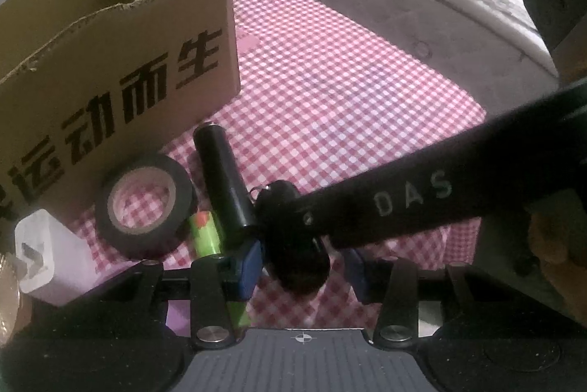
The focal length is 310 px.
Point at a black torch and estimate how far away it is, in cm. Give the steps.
Position in the image: (226, 184)
Edges: (206, 190), (243, 179)
Size in the image = √((243 − 206)² + (190 − 179)²) = 39 px
Actual size ≈ 2.2 cm
Distance from the camera = focal length × actual size / size in the image = 310 × 2.2 / 39 = 17.5 cm
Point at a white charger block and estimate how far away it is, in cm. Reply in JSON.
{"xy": [52, 258], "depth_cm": 10.7}
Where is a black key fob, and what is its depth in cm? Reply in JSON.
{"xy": [296, 263], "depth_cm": 14.1}
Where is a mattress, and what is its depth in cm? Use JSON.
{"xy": [406, 2], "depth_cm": 48.5}
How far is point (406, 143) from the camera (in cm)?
21.7
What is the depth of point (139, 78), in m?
0.150
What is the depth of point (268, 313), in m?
0.148
